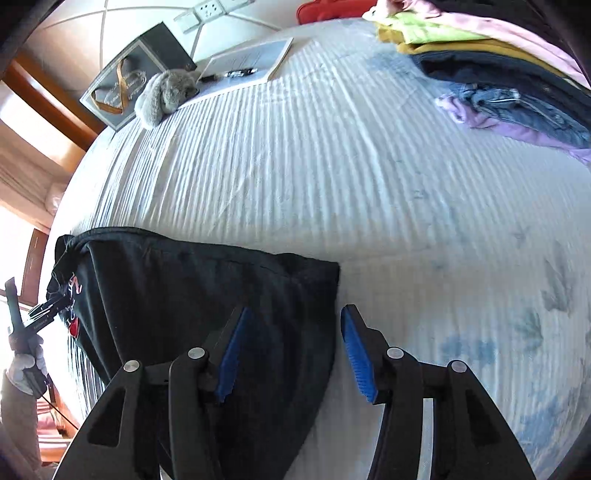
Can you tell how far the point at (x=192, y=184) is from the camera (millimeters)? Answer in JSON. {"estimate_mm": 206}
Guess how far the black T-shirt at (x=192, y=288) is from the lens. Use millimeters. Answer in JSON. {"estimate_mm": 156}
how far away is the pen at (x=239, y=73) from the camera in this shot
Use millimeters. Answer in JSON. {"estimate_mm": 270}
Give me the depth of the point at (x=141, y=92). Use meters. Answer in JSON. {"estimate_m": 0.35}
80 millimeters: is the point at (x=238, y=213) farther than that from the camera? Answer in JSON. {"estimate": true}
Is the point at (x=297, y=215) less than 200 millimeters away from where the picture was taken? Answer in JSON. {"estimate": true}
